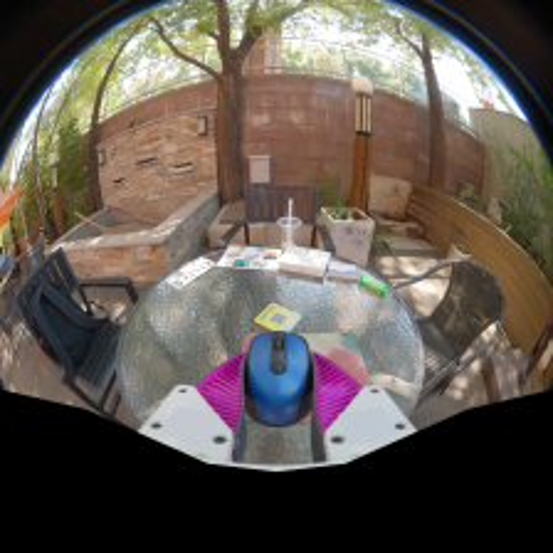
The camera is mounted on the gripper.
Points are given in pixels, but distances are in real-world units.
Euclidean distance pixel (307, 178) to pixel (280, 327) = 3.27 m
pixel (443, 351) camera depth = 0.77 m
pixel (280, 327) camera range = 0.50 m
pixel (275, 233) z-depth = 2.42 m
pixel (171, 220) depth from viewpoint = 1.98 m
